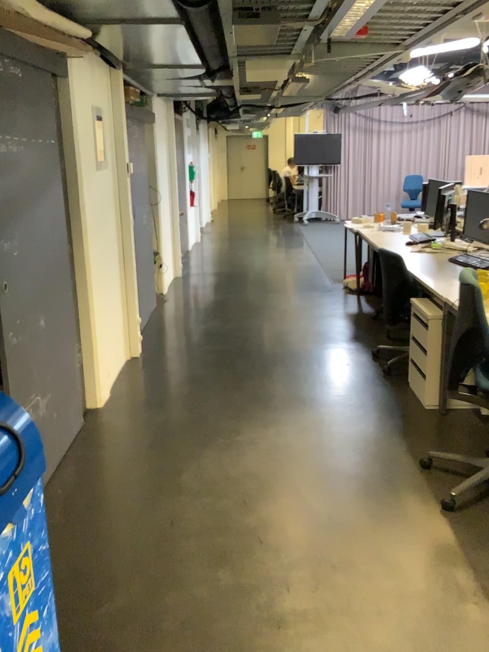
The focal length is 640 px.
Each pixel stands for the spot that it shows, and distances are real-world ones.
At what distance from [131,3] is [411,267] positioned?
8.43ft

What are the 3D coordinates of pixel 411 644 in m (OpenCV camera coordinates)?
(0.55, 1.05, 2.14)

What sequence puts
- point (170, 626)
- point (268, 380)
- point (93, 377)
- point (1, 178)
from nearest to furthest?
point (170, 626), point (1, 178), point (93, 377), point (268, 380)

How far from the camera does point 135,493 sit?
10.1 ft

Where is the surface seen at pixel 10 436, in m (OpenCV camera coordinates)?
(-0.52, 0.24, 1.41)

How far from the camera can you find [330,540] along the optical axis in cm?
269

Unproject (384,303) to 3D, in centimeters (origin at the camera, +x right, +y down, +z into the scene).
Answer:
(109, -18, 497)

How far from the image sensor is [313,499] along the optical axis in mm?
2999

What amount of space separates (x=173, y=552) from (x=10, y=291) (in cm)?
132

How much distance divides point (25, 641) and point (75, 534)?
51.3 inches

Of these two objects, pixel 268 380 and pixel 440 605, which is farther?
pixel 268 380

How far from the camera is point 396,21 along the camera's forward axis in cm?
284

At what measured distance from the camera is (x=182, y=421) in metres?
3.85

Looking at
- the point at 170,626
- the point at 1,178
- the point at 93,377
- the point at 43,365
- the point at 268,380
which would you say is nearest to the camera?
the point at 170,626

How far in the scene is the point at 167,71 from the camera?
4894 mm

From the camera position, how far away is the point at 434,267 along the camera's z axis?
4456 mm

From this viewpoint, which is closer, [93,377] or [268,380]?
[93,377]

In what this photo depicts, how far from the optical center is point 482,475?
293 cm

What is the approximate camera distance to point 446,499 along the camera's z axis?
2.97 m

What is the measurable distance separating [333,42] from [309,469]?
2.13 m

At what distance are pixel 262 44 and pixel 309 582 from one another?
7.57ft

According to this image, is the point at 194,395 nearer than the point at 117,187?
Yes

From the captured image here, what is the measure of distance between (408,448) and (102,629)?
1894mm
